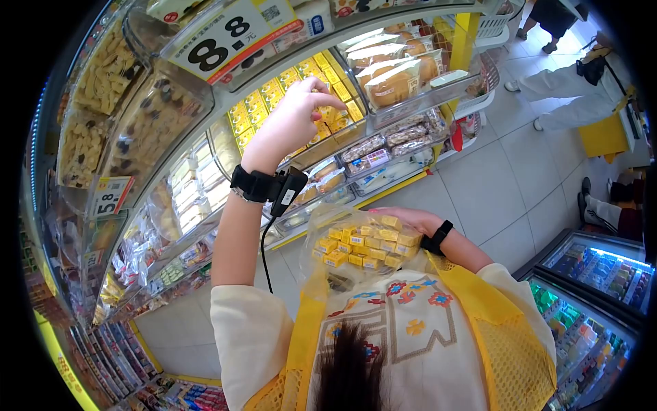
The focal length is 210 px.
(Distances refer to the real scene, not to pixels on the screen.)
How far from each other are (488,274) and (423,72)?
390mm

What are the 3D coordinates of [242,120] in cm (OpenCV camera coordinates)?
(-19.1, -18.7, 35.3)

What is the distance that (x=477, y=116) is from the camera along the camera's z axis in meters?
0.76

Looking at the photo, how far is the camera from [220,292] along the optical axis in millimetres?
243

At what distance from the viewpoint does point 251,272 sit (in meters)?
0.27

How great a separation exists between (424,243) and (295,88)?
0.40 m

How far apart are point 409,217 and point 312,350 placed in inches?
11.74

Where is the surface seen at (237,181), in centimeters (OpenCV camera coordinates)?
(-12.2, -4.0, 22.7)

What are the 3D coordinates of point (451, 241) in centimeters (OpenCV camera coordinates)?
(21.7, 5.1, 36.7)

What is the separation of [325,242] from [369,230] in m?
0.08

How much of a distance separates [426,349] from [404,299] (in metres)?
0.09

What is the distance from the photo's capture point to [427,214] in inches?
15.62

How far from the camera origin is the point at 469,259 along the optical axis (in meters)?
0.34

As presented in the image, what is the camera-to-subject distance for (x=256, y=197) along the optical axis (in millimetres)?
242

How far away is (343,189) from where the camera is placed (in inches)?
29.69

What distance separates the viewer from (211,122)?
0.585 ft

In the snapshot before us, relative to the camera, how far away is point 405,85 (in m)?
0.25

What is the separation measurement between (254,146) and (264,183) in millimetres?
46
